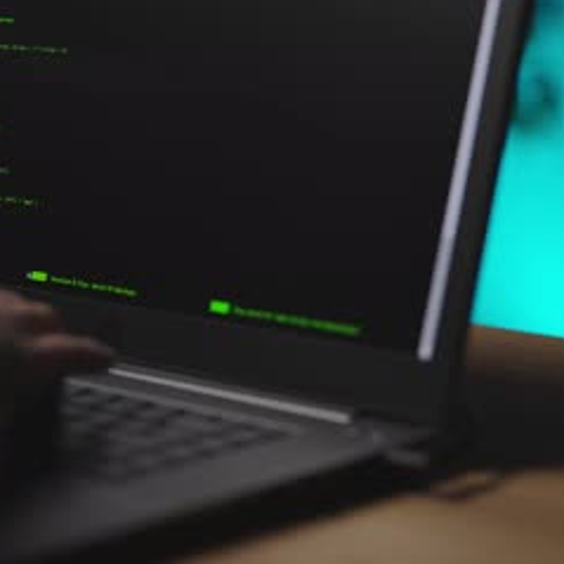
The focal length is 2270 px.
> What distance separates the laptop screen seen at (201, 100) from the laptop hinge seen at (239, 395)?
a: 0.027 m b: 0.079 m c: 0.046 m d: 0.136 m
d: 0.136 m
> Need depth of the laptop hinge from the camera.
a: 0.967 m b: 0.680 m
a: 0.967 m
